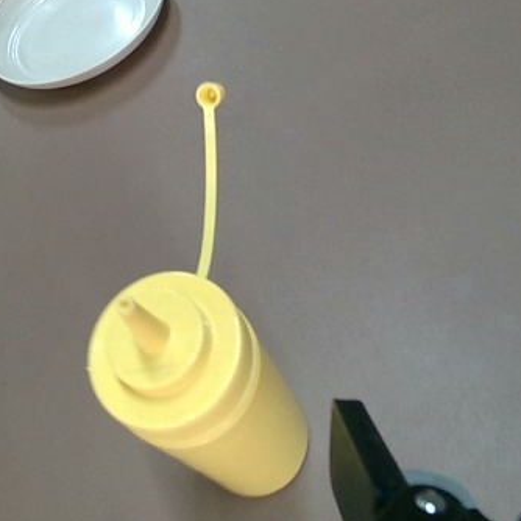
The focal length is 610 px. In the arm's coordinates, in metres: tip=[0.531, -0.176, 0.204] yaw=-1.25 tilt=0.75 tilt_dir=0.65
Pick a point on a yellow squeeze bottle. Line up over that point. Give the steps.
Yellow squeeze bottle: pixel (183, 370)
Where the gripper would land: (289, 499)
Gap right in the picture ≈ -0.004 m
Gap up in the picture ≈ 0.022 m
Picture right, in the arm's axes = (cos(yaw), sin(yaw)) = (cos(-1.25), sin(-1.25)) = (0.315, -0.949)
Picture up, in the arm's axes = (-sin(yaw), cos(yaw)) = (0.949, 0.315)
Move = gap right × picture right + gap up × picture up = -0.004 × (0.315, -0.949) + 0.022 × (0.949, 0.315) = (0.020, 0.011) m
Goal = tip + move = (0.531, -0.176) + (0.020, 0.011) = (0.551, -0.165) m
Length of the move = √(0.020² + 0.011²) = 0.023 m
Lined up already (within 0.02 m)? 0.023 ≥ 0.02, so no
